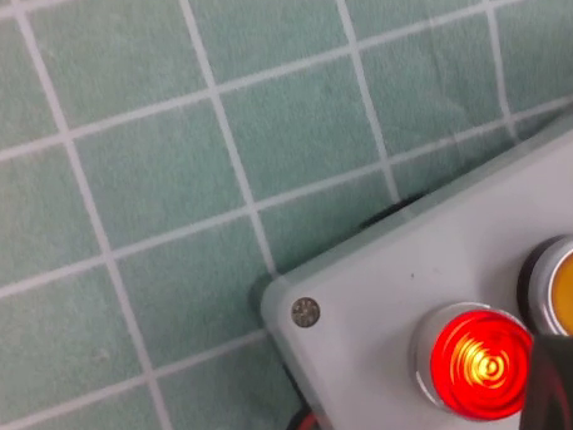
1. Let me know the depth of the spot at (x=123, y=350). (Unit: inches) Round it. Tell me briefly.
9 in.
2. Can the camera see the box right now?
yep
3. What depth does the camera see the spot at (x=146, y=123) at in inches? Round it. Tell me briefly.
It's about 10 in away.
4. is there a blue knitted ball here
nope
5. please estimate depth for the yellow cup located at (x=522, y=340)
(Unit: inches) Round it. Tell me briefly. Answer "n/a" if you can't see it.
n/a
